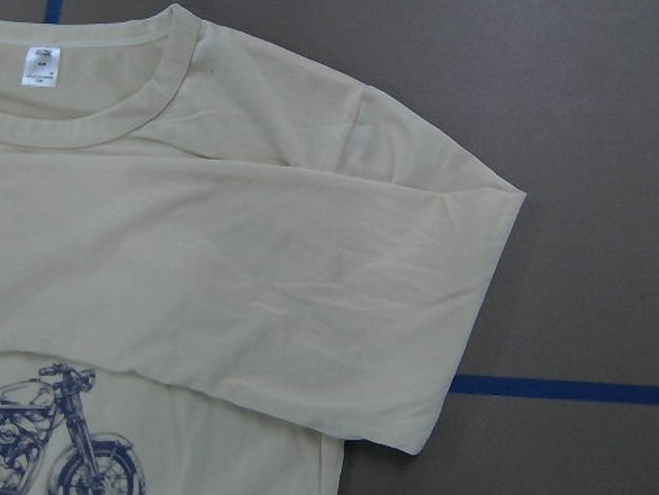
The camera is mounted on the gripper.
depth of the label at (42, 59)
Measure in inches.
Approximately 14.8in
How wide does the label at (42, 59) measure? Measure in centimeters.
Approximately 2.2cm
